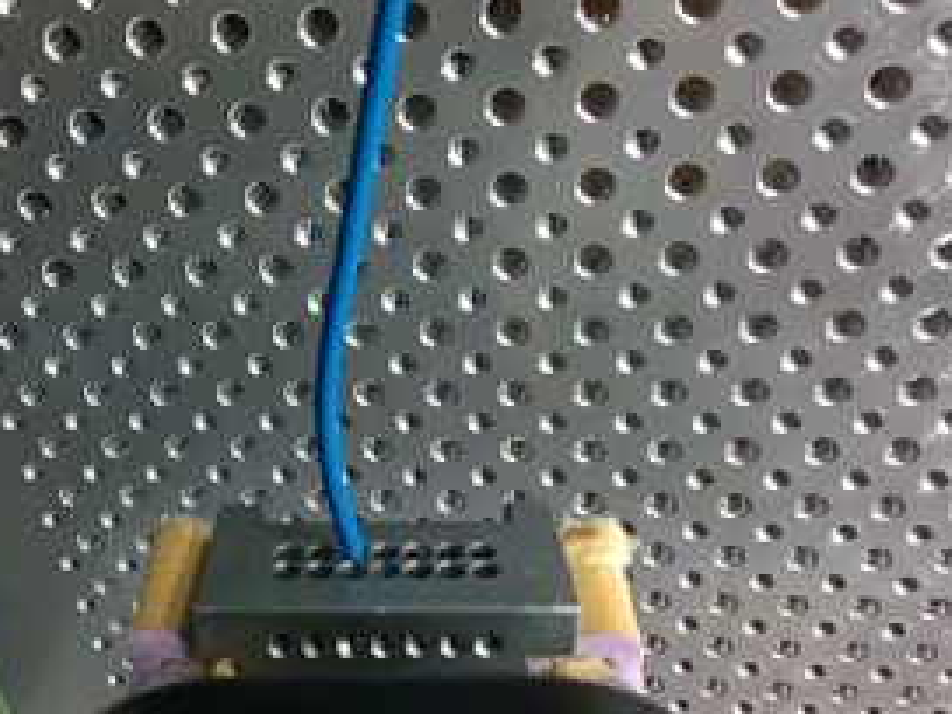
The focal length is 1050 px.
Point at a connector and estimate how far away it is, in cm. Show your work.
Position in the image: (383, 617)
Endpoints: (193, 592), (571, 588)
Apparent size = √((571 − 193)² + (592 − 588)²) = 378 px
Physical size ≈ 4.1 cm
Depth = focal length × physical size / apparent size = 1050 × 4.1 / 378 = 11.4 cm
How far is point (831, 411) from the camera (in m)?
0.275
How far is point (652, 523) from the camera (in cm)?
30.7
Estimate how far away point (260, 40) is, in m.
0.235
